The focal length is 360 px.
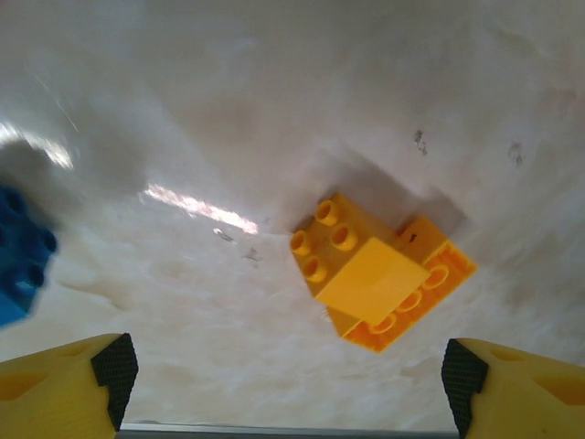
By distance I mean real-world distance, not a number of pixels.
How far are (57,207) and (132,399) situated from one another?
114 millimetres

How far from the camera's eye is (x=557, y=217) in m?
0.195

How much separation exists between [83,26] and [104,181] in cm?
4.5

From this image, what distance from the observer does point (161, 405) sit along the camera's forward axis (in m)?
0.189

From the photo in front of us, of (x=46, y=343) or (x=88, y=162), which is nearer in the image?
(x=88, y=162)

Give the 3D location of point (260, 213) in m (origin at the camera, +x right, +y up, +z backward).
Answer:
(-0.010, 0.003, -0.139)

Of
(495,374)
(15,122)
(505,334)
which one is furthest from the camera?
(505,334)

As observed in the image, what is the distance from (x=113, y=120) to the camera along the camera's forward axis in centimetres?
10.6

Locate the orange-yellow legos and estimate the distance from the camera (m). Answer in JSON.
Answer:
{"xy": [379, 274], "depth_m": 0.130}

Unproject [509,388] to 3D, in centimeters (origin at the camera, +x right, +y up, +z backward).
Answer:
(4.3, -3.2, -6.8)

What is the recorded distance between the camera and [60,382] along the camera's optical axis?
0.066m

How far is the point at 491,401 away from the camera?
0.241 ft

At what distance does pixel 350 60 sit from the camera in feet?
0.381

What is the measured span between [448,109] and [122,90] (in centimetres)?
11.5

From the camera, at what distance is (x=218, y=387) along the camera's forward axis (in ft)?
0.637

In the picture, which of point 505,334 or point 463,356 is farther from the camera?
point 505,334

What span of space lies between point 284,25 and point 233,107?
0.028 meters

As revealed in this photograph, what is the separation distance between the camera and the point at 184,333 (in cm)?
16.4
